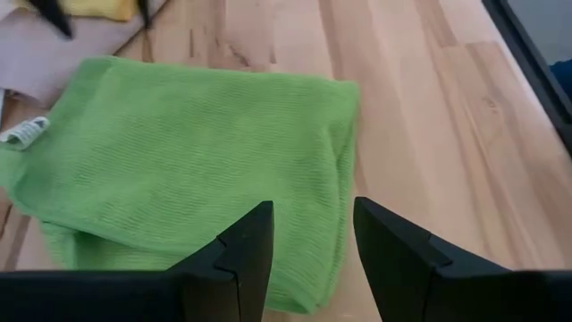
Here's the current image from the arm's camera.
Query: The surface at (405, 141) is how far from the camera?
Result: ~7.9 inches
Query: The surface at (87, 216) is how far from the camera?
Result: ~7.2 inches
Query: The surface at (114, 114) is how far from the camera?
Result: ~8.3 inches
